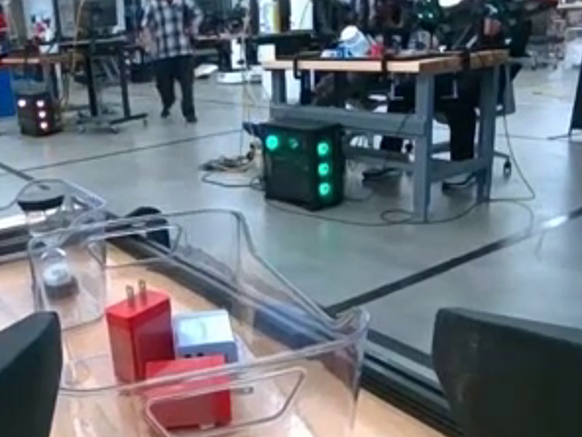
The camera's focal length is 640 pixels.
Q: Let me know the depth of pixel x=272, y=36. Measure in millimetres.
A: about 3526 mm
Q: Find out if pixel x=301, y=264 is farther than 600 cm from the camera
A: no
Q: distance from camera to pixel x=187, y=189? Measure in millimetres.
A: about 3786 mm
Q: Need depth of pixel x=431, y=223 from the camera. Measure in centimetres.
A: about 342.9 cm
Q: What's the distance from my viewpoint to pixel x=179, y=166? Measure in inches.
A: about 168.9 in
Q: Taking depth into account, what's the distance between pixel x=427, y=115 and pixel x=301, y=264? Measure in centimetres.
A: about 107.0 cm
